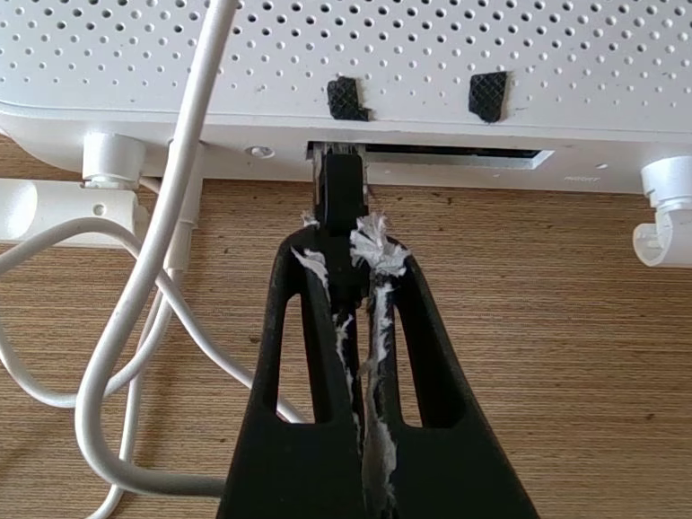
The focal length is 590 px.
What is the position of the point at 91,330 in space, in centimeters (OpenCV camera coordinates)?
(-7.0, 2.0, 15.4)

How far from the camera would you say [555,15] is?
133 mm

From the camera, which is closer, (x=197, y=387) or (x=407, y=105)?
(x=407, y=105)

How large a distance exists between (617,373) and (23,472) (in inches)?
6.37

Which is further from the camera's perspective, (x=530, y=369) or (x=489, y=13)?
(x=530, y=369)

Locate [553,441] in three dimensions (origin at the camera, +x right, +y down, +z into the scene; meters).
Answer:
(0.055, 0.048, 0.158)

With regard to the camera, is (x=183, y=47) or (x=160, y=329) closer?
(x=183, y=47)

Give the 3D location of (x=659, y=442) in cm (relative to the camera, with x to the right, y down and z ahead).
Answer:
(8.3, 4.9, 16.1)

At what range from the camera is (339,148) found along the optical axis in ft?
0.410

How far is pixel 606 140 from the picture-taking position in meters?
0.130

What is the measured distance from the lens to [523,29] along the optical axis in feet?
0.423

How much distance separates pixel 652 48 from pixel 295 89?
7.9 cm

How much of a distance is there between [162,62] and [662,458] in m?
0.160

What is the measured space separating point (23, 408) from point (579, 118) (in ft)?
0.506

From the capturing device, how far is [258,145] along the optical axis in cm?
12.9

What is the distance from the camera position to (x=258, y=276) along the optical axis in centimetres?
16.2

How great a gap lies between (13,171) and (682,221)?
0.174 metres

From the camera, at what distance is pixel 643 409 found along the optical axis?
0.163 m

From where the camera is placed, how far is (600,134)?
13.0 centimetres

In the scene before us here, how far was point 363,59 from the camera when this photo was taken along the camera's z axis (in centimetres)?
12.1

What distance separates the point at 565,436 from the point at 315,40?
0.390 ft
